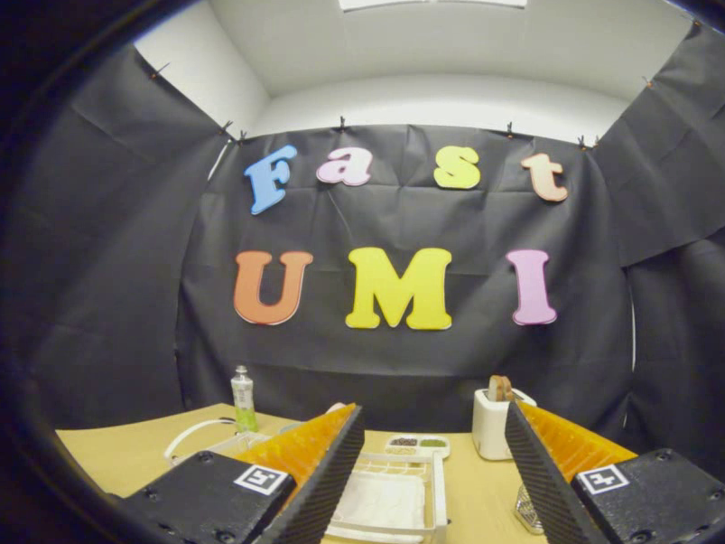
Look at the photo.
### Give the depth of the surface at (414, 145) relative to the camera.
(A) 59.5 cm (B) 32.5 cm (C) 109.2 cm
(C) 109.2 cm

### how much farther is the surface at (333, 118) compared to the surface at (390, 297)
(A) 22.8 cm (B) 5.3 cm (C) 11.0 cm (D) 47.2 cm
(D) 47.2 cm

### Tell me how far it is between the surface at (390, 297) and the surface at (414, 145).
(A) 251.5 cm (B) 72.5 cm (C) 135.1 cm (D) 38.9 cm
(B) 72.5 cm

